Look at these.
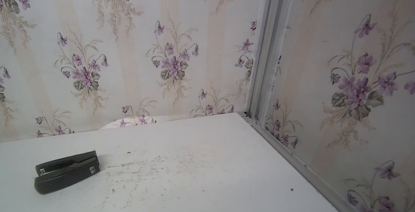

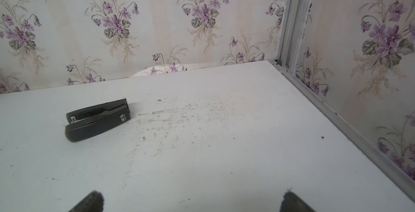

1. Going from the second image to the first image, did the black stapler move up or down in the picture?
down
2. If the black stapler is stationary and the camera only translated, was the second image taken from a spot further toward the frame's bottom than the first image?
yes
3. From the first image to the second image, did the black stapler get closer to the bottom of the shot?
no
